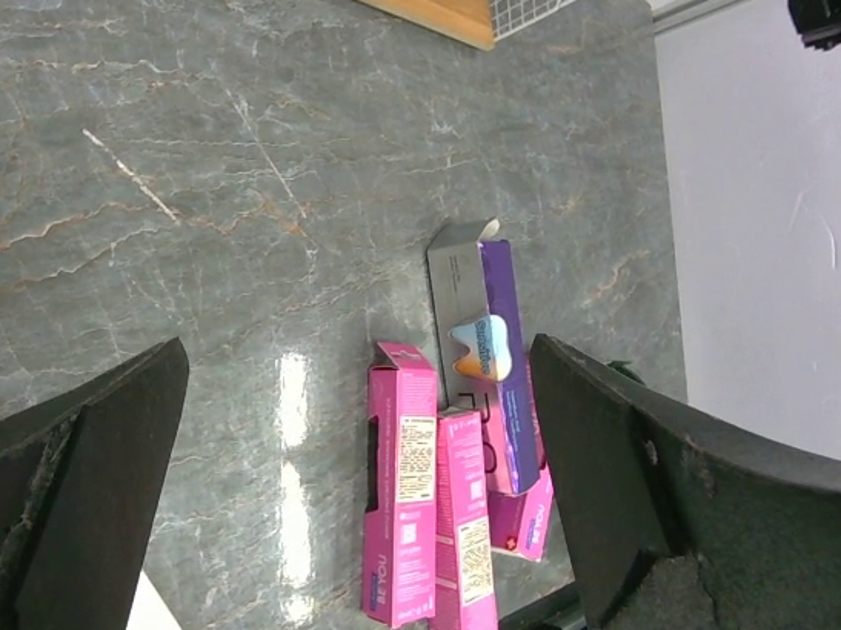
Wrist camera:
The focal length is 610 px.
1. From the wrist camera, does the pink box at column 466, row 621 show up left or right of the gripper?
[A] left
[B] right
B
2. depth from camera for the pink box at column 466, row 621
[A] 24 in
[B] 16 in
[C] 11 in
B
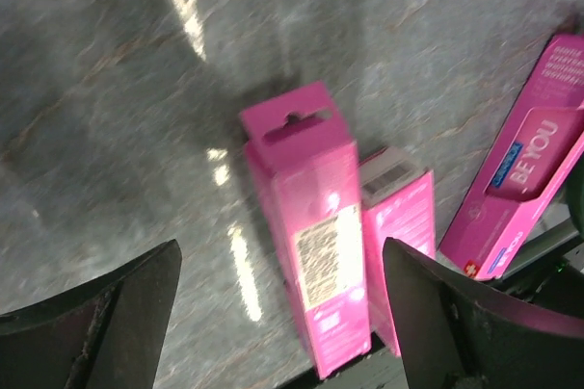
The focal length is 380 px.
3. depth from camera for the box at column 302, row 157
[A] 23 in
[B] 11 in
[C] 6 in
C
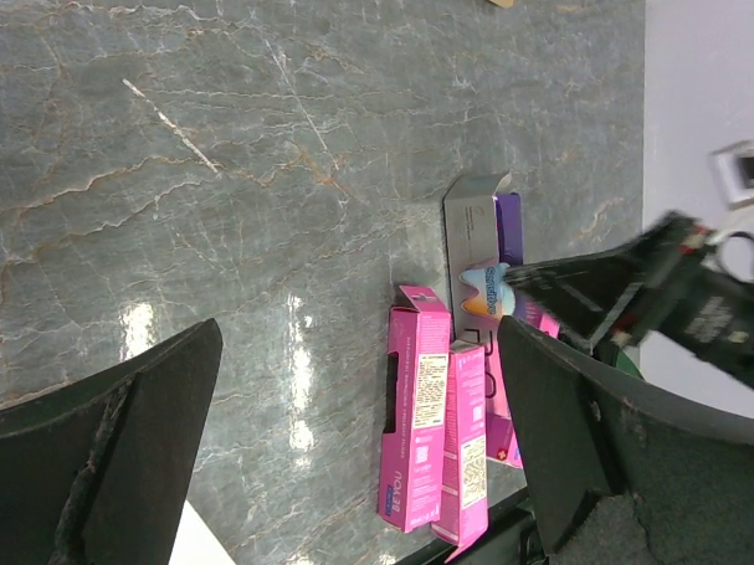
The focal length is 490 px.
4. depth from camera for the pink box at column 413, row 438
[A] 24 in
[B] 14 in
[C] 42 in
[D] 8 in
B
